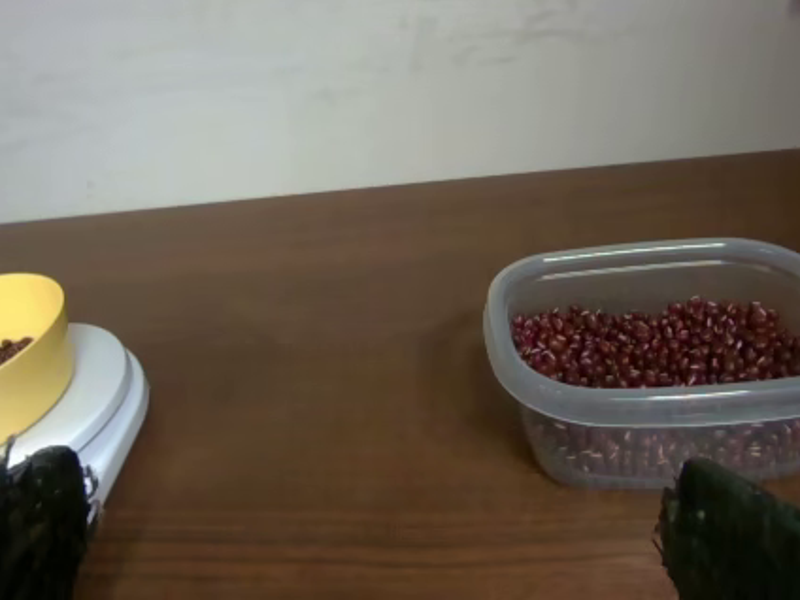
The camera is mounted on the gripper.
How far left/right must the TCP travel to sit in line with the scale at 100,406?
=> left: 6.0 inches
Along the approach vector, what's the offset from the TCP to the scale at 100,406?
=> 7.5 inches
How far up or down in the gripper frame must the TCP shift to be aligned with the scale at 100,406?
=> down: 5.3 inches
